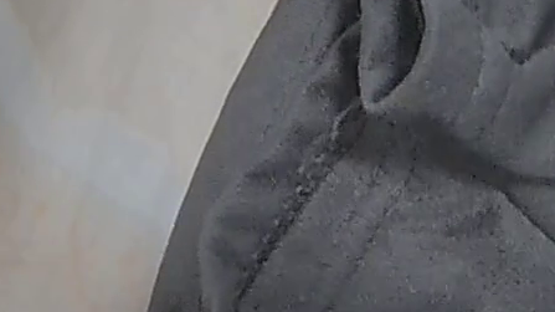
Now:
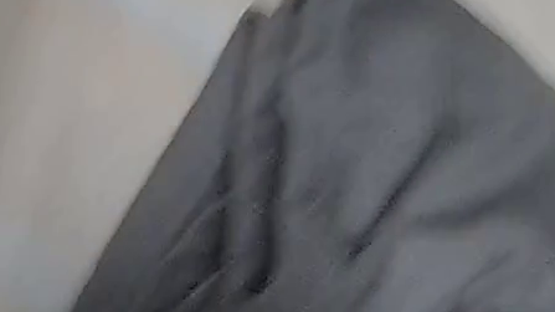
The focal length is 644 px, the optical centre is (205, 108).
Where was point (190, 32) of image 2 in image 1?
out of view
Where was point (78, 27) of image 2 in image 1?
out of view
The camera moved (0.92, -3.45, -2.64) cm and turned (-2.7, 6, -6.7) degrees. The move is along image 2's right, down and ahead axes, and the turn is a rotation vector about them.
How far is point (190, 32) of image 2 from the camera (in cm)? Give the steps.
Match in image 1: out of view, so can't triangulate
Depth by eye: about 17.5 cm
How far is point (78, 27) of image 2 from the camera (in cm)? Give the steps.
Match in image 1: out of view, so can't triangulate
Depth by eye: about 16.3 cm
